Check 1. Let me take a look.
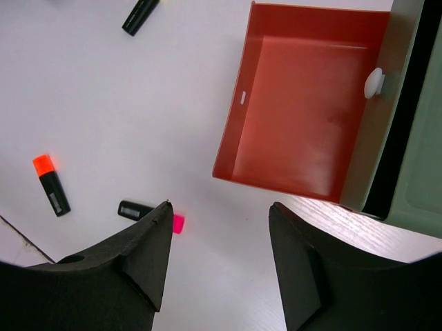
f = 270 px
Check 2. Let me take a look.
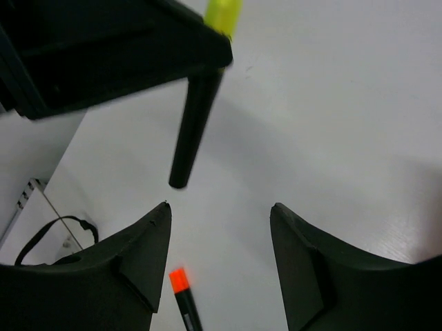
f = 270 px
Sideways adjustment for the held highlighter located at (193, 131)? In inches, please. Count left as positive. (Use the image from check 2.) +0.6
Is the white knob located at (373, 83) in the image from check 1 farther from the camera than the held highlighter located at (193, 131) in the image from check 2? yep
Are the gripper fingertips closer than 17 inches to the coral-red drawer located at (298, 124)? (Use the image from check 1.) yep
